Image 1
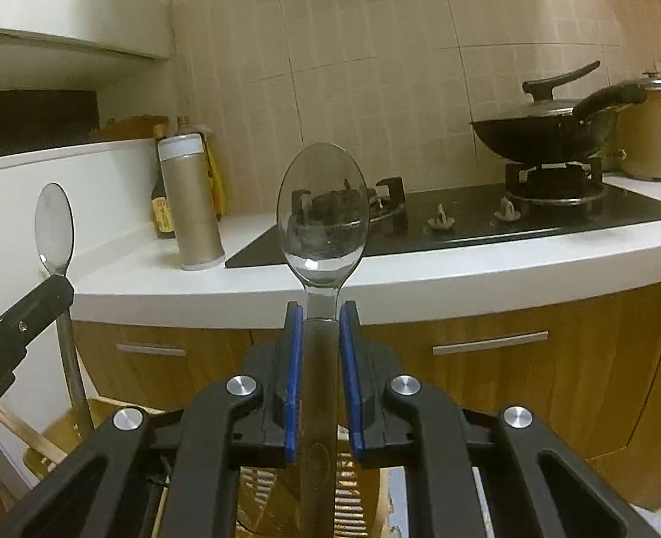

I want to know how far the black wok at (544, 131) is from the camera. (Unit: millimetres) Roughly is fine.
493 millimeters.
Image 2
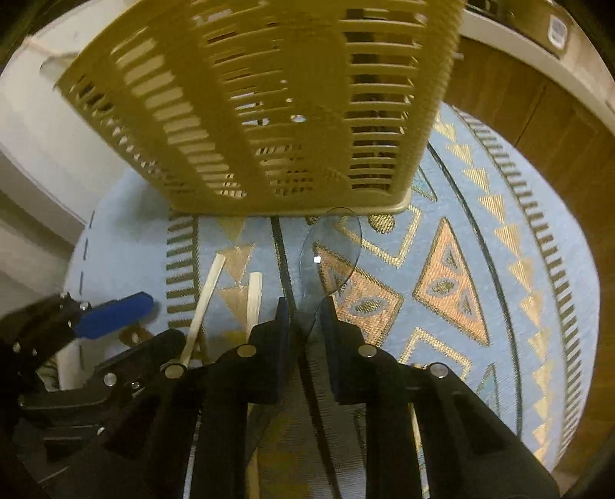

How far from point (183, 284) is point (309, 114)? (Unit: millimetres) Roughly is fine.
134 millimeters.
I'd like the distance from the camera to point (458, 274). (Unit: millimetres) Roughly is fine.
124 millimeters.
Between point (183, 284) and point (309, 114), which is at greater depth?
Point (183, 284).
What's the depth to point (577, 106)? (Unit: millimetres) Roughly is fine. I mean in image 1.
416 millimeters.
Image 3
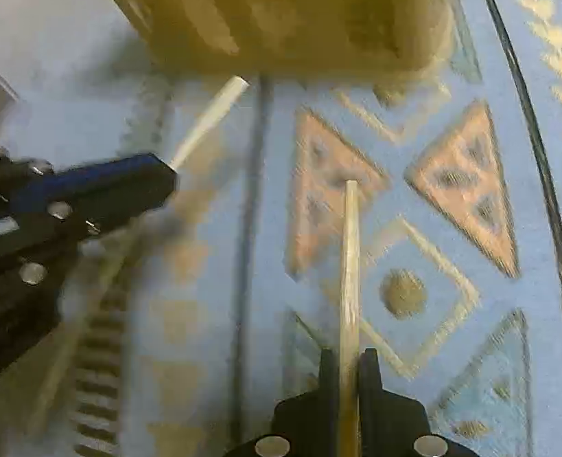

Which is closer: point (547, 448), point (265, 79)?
Point (547, 448).
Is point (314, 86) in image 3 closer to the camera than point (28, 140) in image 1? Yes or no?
Yes.
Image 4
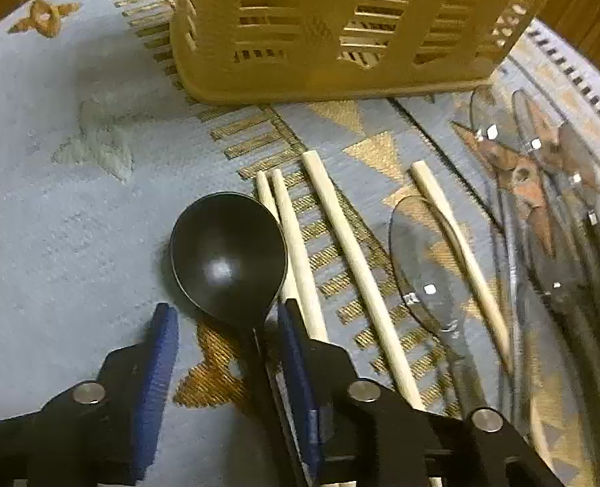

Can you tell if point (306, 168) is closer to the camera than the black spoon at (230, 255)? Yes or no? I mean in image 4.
No.
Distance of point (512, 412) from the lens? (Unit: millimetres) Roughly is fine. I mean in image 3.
120 millimeters.
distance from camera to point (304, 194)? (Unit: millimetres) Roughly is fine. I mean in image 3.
185 millimeters.
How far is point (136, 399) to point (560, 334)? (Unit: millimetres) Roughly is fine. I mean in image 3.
176 millimeters.
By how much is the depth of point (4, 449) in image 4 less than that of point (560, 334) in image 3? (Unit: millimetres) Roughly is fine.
70 millimeters.
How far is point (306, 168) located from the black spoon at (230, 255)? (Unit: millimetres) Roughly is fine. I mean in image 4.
55 millimeters.
